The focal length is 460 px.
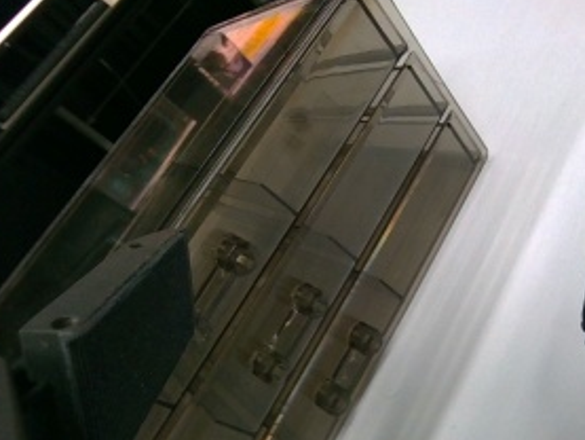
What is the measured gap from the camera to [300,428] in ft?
0.565

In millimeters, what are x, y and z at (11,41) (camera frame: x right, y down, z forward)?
(-738, -474, 1311)

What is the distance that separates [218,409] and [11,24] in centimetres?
146.2

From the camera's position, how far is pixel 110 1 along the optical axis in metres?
1.099

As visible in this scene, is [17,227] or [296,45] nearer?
[296,45]

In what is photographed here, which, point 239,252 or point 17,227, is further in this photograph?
point 17,227

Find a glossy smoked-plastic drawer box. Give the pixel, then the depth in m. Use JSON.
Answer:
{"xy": [324, 210], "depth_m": 0.164}

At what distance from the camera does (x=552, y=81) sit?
0.687 feet

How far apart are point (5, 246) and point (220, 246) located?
133.6 centimetres

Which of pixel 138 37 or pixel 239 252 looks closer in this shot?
pixel 239 252

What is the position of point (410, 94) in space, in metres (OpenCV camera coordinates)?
(0.047, -0.050, 0.177)

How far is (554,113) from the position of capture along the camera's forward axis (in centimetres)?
19.8

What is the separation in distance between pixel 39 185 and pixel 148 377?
1.403 m

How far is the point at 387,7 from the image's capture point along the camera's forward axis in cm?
16.2

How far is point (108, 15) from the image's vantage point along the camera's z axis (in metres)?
1.005

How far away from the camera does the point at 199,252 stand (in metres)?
0.142

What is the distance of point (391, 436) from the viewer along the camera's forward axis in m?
0.170

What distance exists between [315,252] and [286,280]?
0.015 meters
